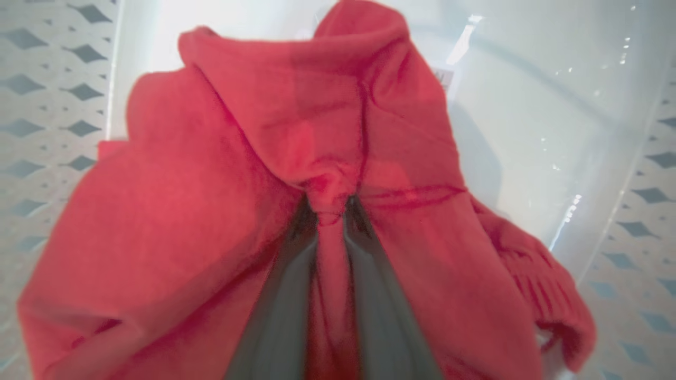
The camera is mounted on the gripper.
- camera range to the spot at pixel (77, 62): 0.089 m.
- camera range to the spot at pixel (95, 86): 0.098 m.
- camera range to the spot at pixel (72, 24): 0.083 m.
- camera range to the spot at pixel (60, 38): 0.082 m.
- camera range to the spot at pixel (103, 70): 0.099 m.
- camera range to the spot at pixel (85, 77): 0.093 m.
